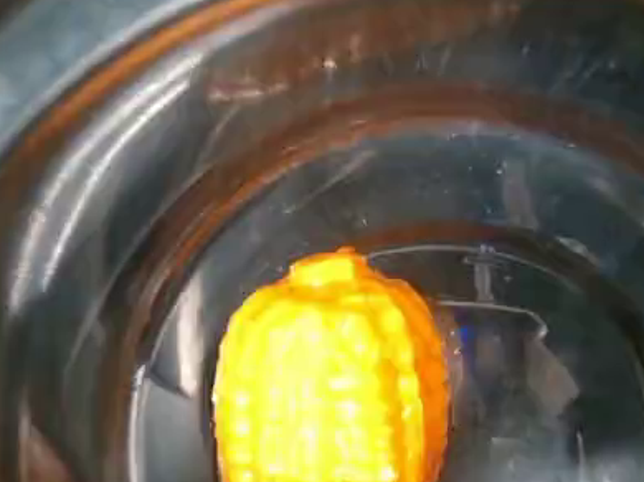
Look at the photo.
Less than 0.1 m from the camera: is that where the point at (336,55) is?
No.
Is the point at (101,420) nearer to the camera than the point at (106,27), or the other way round?
The point at (106,27).
The point at (225,326) from the point at (106,27), distance?
About 0.090 m.
depth from camera for the point at (116,274)
About 0.188 m.
Of the point at (225,326) and the point at (283,395), which is a longer way from the camera?
The point at (225,326).
